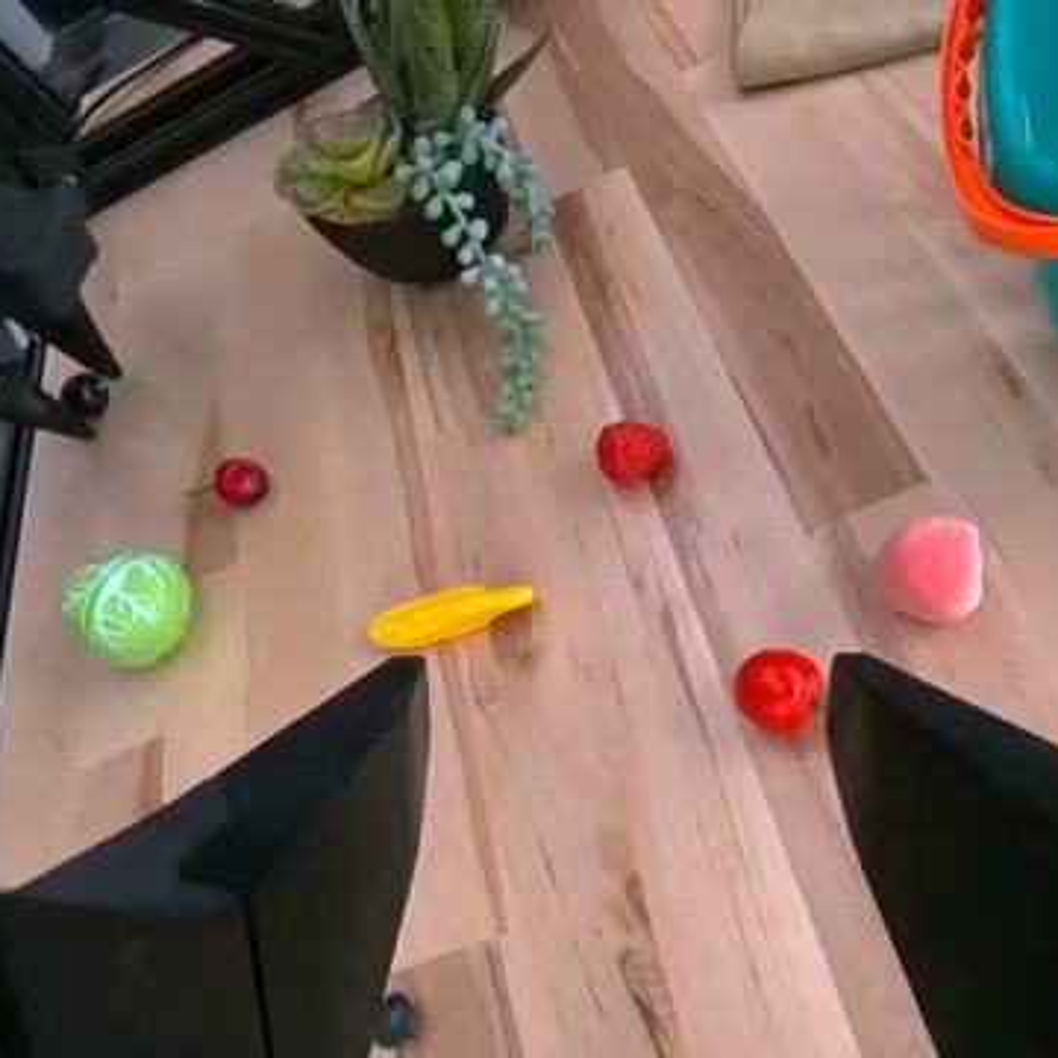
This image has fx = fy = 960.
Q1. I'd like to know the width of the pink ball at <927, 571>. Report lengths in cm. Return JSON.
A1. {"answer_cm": 3.0}

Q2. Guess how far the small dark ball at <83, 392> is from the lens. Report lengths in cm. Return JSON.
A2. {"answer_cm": 49.8}

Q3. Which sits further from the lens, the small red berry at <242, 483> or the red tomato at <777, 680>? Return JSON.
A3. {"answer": "small red berry"}

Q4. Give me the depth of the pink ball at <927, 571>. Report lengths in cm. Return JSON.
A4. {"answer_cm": 27.4}

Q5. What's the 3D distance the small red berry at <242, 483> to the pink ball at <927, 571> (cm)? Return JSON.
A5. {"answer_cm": 28.9}

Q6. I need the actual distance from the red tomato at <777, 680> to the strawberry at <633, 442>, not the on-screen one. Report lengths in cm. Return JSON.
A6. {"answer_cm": 10.7}

